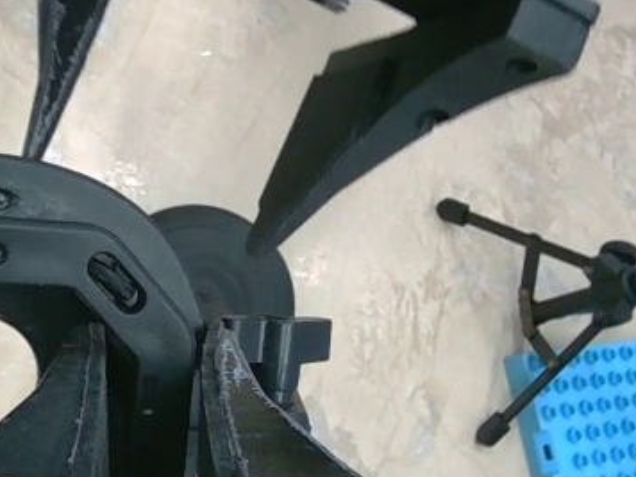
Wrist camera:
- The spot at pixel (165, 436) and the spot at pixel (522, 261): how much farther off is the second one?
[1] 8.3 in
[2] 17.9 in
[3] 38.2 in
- 2
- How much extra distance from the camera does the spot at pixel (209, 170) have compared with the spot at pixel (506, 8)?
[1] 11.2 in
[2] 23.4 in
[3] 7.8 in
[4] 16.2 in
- 1
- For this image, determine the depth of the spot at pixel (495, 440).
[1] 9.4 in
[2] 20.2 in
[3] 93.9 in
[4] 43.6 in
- 2
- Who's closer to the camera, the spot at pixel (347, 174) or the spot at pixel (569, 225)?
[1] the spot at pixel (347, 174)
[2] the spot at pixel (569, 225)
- 1
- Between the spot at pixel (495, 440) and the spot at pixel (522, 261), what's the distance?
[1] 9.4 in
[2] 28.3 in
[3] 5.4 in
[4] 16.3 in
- 3
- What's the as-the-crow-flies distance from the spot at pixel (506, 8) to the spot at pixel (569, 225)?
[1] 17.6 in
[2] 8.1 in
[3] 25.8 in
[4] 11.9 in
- 1
